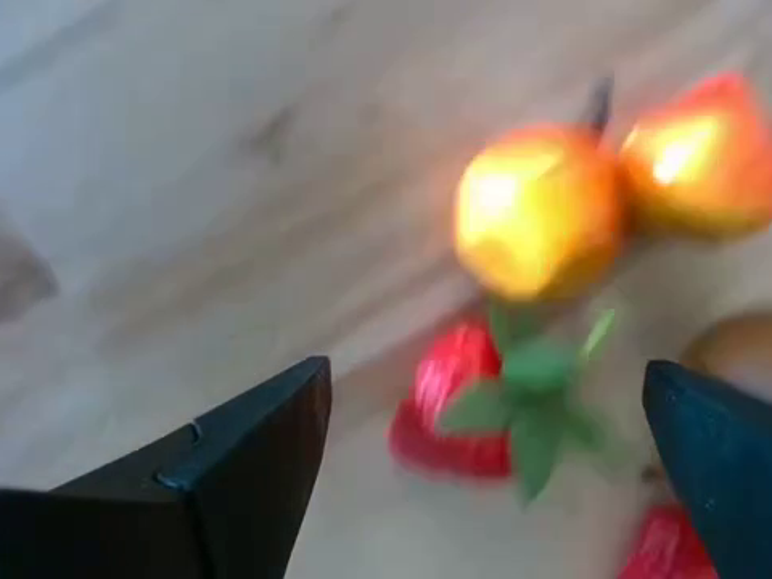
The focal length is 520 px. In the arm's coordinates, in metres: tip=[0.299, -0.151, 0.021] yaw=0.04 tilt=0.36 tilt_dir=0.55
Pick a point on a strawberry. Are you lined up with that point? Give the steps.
Strawberry: at (464, 412)
Where the gripper would land: (485, 384)
Offset right in the image ≈ -0.010 m
Offset up in the image ≈ 0.000 m
Image right, in the arm's axes = (cos(yaw), sin(yaw)) = (cos(0.04), sin(0.04)) = (0.999, 0.040)
Image up, in the arm's axes = (-sin(yaw), cos(yaw)) = (-0.040, 0.999)
Move = offset right × image right + offset up × image up = -0.010 × (0.999, 0.040) + 0.000 × (-0.040, 0.999) = (-0.010, 0.000) m
Target = tip + move = (0.299, -0.151) + (-0.010, 0.000) = (0.289, -0.151) m
Length of the move = √((-0.010)² + 0.000²) = 0.010 m
Lined up (within 0.02 m)? 0.010 < 0.02, so yes
